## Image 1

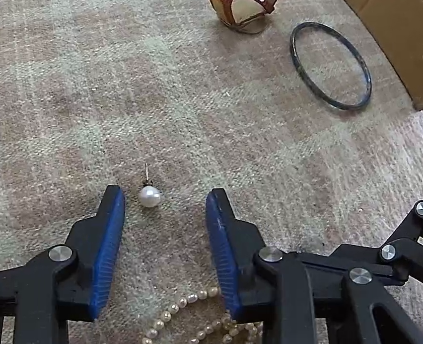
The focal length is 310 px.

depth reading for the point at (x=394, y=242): 12.3 cm.
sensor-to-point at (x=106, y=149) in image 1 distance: 12.7 cm.
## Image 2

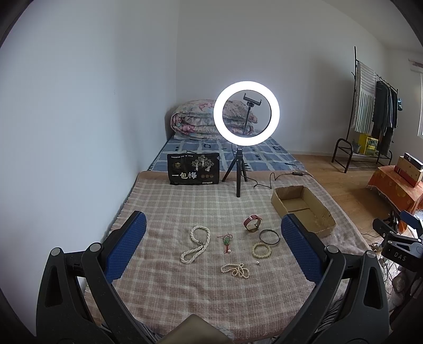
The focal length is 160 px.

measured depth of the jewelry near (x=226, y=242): 46.9 cm.
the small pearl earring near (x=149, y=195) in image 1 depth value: 12.6 cm.
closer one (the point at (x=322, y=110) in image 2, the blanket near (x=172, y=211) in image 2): The blanket near (x=172, y=211) in image 2.
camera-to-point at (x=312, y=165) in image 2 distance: 174.1 cm.
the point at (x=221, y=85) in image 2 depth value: 164.1 cm.
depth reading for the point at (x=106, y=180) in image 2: 49.5 cm.
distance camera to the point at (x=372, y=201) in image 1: 17.0 cm.
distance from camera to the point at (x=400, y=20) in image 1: 18.9 cm.
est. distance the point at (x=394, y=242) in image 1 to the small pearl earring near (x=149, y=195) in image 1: 11.5 cm.
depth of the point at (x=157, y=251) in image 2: 42.6 cm.
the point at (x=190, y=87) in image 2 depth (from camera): 163.8 cm.
